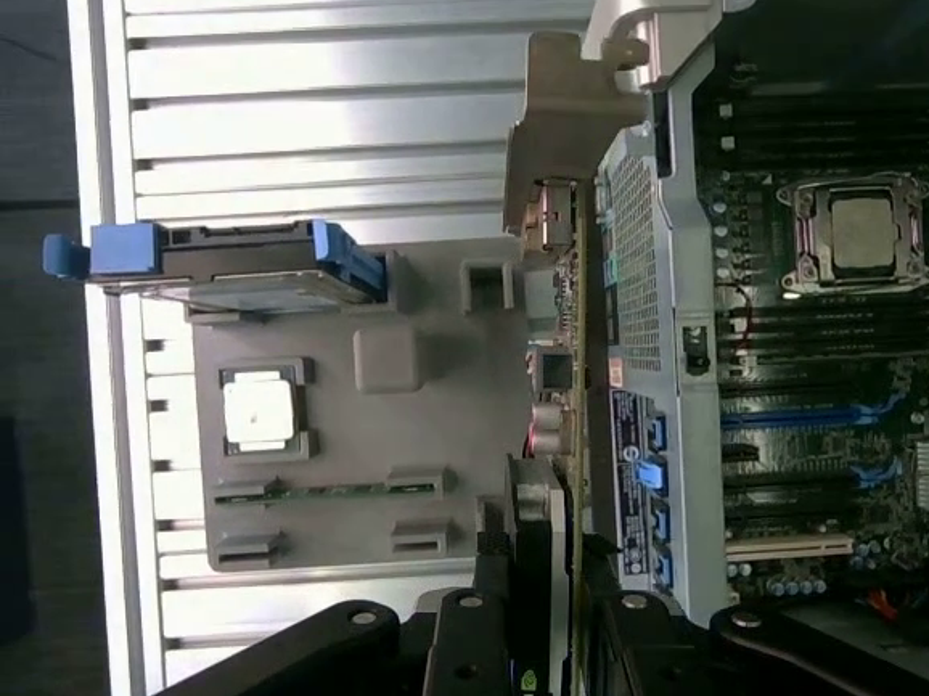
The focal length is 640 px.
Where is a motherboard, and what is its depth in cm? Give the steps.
Position in the image: (870, 214)
Edge pixels: (861, 96), (873, 572)
Apparent size = sqrt((873 - 861)^2 + (572 - 96)^2) = 476 px
True size ≈ 30.6 cm
Depth = focal length * true size / apparent size = 640 * 30.6 / 476 = 41.1 cm
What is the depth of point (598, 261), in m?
0.41
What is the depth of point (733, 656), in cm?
9.5
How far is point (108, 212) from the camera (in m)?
0.42
